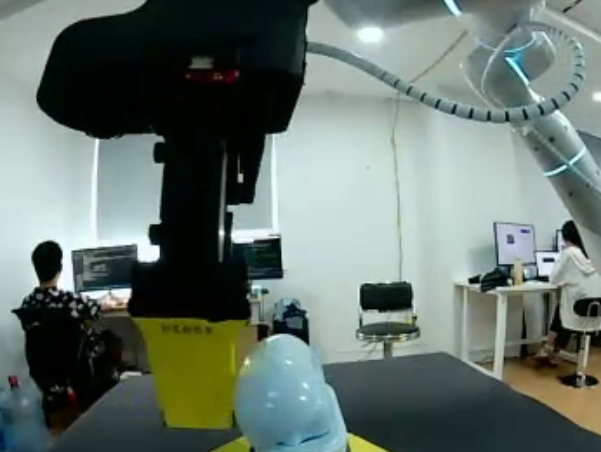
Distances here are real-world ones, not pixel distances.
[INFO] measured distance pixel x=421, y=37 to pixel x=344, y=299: 2.12 m
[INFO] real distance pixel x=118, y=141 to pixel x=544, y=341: 4.26 m
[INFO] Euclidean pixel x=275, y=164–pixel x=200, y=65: 2.90 m
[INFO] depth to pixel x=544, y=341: 2.75 m
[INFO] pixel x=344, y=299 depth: 2.86 m
